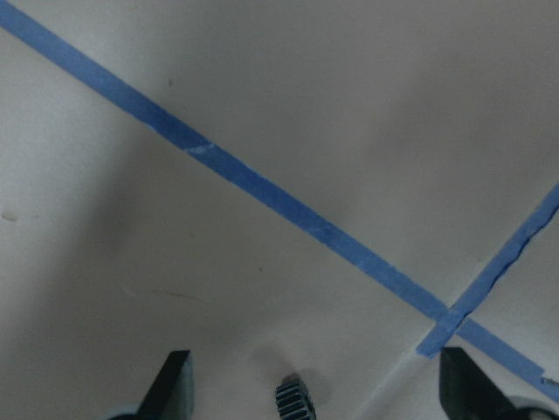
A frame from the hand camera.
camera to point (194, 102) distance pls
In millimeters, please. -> 167
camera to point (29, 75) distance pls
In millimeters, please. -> 164
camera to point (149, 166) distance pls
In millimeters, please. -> 172
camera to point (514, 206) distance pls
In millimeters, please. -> 178
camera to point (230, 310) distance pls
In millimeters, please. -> 186
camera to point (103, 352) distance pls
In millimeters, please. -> 190
